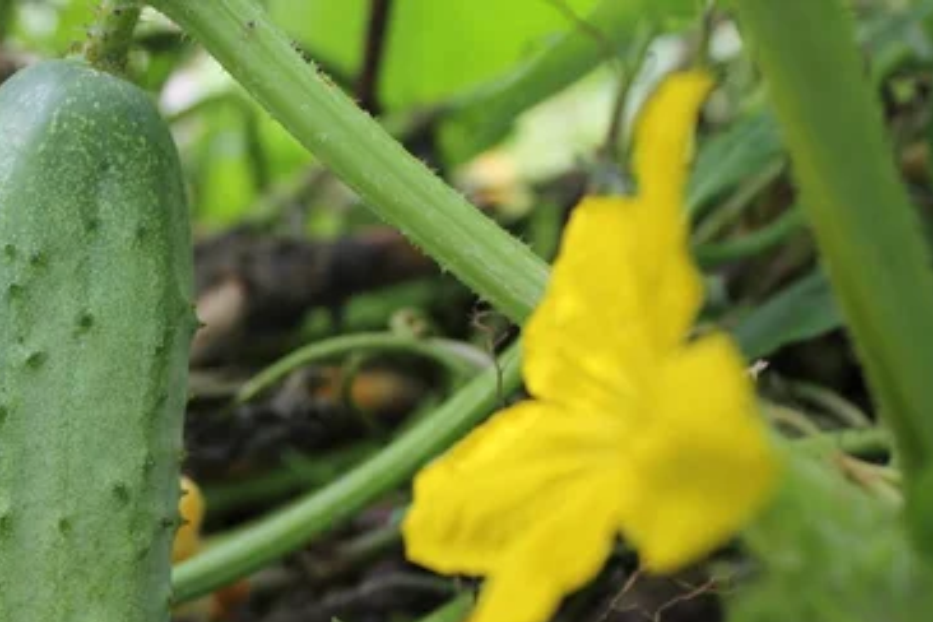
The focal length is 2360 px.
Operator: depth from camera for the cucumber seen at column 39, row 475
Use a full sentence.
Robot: The picture puts the cucumber seen at column 39, row 475 at a depth of 31.2 centimetres.
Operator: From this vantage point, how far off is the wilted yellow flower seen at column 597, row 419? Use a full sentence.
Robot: The distance between the lens and the wilted yellow flower seen at column 597, row 419 is 25.4 centimetres.
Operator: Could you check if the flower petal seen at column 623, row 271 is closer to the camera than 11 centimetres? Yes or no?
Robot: No
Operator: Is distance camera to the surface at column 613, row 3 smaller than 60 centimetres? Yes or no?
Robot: Yes
